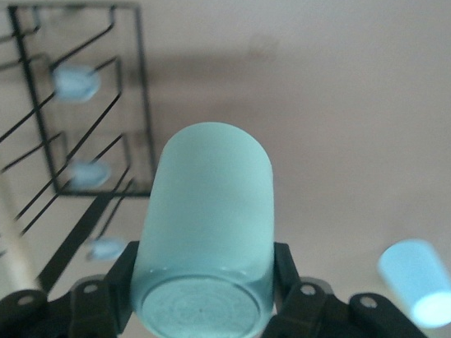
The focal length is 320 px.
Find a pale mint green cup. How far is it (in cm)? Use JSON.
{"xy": [202, 280], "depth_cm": 11.8}
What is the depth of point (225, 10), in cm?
32.6
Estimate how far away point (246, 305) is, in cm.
12.4
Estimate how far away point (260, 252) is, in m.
0.13
